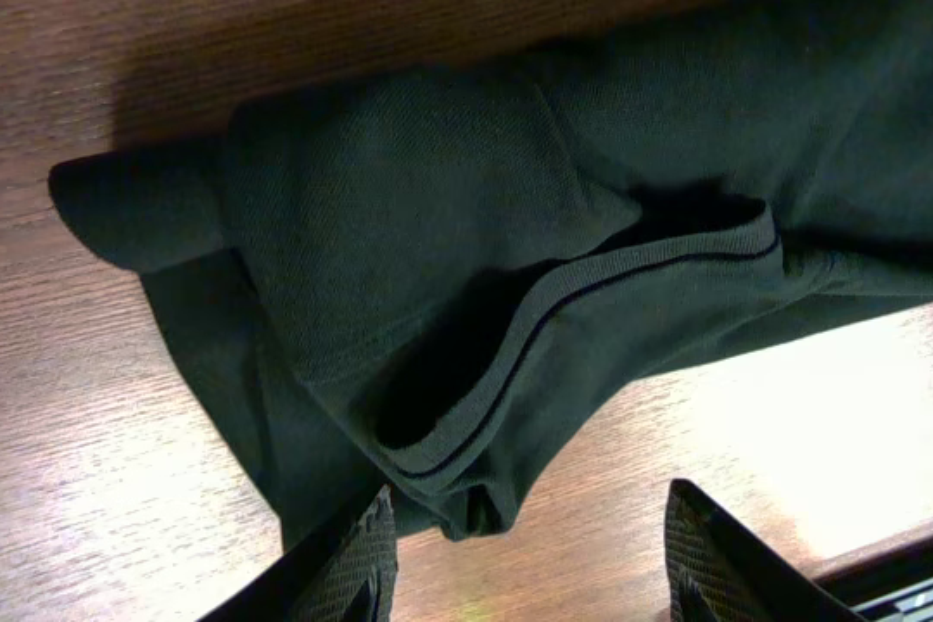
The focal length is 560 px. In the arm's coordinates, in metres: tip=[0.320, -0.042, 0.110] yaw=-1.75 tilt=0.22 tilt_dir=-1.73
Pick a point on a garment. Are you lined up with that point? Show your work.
Garment: at (453, 244)
Where the gripper would land: (472, 310)
Offset right in the picture ≈ -0.005 m
Offset up in the picture ≈ 0.021 m
Picture right, in the arm's axes = (cos(yaw), sin(yaw)) = (cos(-1.75), sin(-1.75)) = (-0.178, -0.984)
Picture up, in the arm's axes = (-sin(yaw), cos(yaw)) = (0.984, -0.178)
Move = offset right · picture right + offset up · picture up = -0.005 · (-0.178, -0.984) + 0.021 · (0.984, -0.178) = (0.022, 0.001) m
New position = tip + move = (0.320, -0.042) + (0.022, 0.001) = (0.342, -0.041) m
Distance to move = √(0.022² + 0.001²) = 0.022 m
Lined up (within 0.02 m)? 0.022 ≥ 0.02, so no
